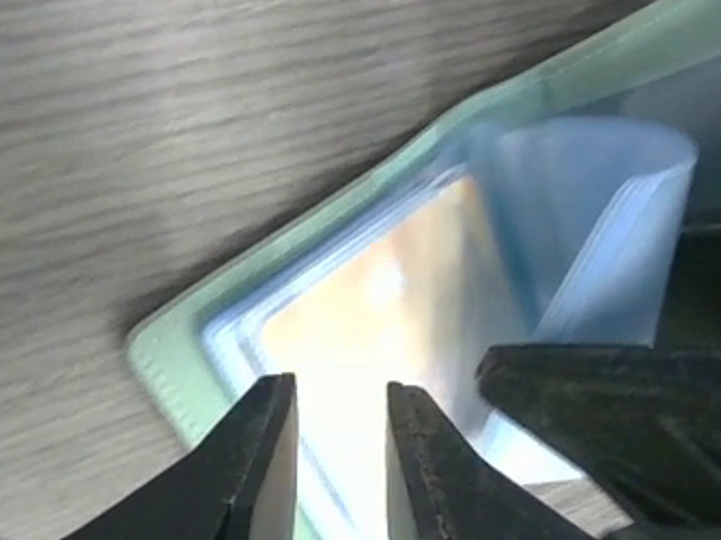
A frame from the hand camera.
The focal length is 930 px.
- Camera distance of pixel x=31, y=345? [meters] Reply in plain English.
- It's roughly 0.163 m from the lens.
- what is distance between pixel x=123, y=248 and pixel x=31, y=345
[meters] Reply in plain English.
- About 0.023 m.
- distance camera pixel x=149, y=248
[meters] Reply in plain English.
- 0.168 m from the camera.
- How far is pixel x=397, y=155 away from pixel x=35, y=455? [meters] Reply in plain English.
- About 0.089 m, straight-line.
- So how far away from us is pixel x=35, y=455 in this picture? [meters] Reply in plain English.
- I'd estimate 0.172 m.
